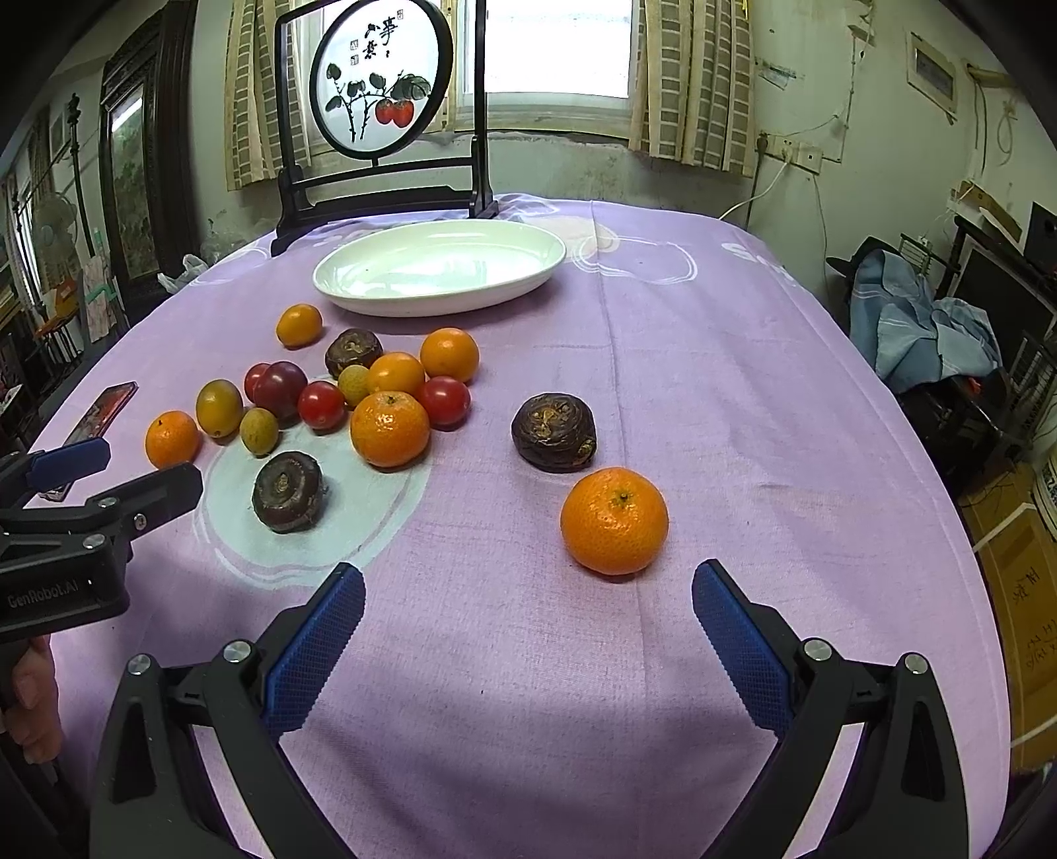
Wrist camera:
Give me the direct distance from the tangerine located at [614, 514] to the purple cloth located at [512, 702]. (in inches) approx 3.2 in
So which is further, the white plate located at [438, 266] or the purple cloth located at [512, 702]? It's the white plate.
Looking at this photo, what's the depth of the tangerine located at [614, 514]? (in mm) Somewhere near 153 mm.
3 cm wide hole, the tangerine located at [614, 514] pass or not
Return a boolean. False
